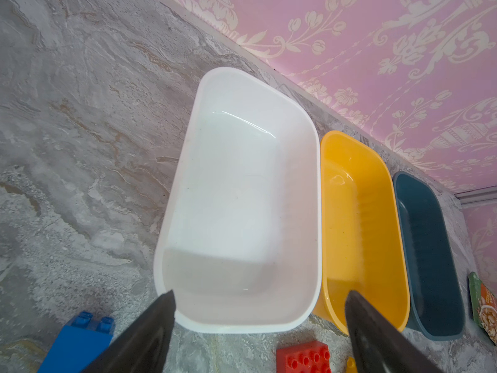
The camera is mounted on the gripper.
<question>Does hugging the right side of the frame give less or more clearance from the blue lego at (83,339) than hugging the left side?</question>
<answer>More</answer>
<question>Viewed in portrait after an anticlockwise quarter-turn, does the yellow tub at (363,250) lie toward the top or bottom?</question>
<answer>Top</answer>
